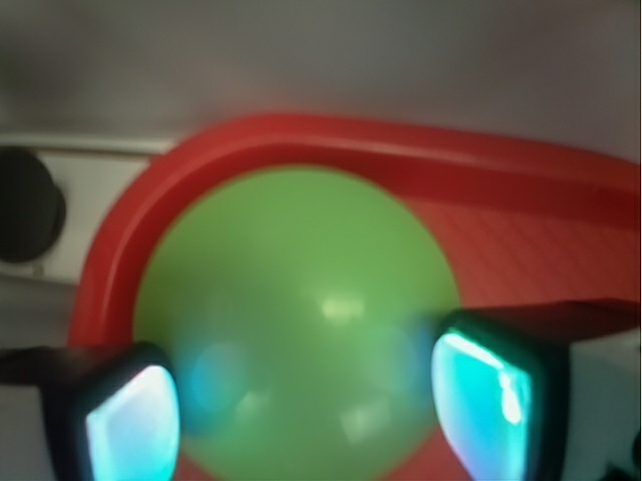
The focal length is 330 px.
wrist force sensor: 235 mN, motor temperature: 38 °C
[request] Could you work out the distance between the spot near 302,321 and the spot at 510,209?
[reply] Approximately 0.083 m.
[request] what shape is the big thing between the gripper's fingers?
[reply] round, like a ball
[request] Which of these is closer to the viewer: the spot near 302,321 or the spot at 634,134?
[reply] It looks like the spot near 302,321 is nearer.
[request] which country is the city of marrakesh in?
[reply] morocco
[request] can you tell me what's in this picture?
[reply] a close-up of a smooth, round object sitting in a plastic tray, with two glowing gripper fingertips reaching in from the lower corners.
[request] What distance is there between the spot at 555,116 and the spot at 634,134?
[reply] Roughly 0.028 m in a straight line.
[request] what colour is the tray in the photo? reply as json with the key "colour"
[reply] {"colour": "red"}
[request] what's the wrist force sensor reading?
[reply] 235 mN
